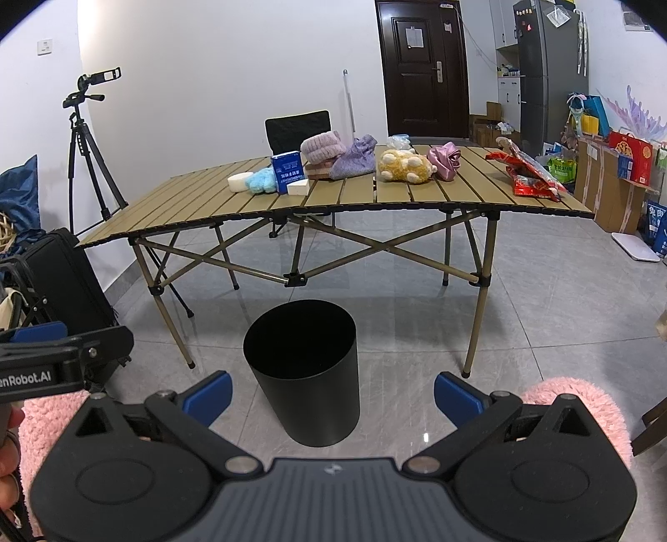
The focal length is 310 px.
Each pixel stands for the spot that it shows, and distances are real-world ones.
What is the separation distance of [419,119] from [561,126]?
7.093 feet

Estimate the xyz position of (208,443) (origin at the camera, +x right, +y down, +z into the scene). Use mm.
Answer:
(-29, 33, 62)

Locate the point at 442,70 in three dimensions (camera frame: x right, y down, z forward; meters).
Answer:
(1.431, -3.093, 3.119)

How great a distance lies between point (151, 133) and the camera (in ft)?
6.394

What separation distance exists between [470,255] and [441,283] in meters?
0.262

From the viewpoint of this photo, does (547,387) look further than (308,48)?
No

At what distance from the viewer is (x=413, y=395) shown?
29.41 inches

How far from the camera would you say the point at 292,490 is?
0.160ft

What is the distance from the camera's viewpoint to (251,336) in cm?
59.9

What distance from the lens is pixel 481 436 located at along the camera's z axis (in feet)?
0.209

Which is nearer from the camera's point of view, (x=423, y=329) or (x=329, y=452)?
(x=329, y=452)

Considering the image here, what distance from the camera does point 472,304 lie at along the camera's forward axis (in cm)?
98.6

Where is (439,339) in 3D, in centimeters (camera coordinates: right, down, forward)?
(31.1, 11.3, 88.7)

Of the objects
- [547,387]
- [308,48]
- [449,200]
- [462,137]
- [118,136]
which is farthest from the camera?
[462,137]

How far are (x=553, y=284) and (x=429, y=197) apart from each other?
0.904m

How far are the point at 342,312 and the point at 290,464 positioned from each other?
0.563 m

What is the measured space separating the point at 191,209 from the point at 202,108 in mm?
1894

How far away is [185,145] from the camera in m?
2.019

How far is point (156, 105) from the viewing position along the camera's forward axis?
5.905ft

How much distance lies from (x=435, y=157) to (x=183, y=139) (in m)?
2.249

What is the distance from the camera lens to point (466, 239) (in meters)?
1.343

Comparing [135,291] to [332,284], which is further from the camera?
[135,291]

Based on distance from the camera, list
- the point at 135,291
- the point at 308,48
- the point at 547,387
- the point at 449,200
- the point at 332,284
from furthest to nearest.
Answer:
the point at 308,48 → the point at 135,291 → the point at 332,284 → the point at 449,200 → the point at 547,387
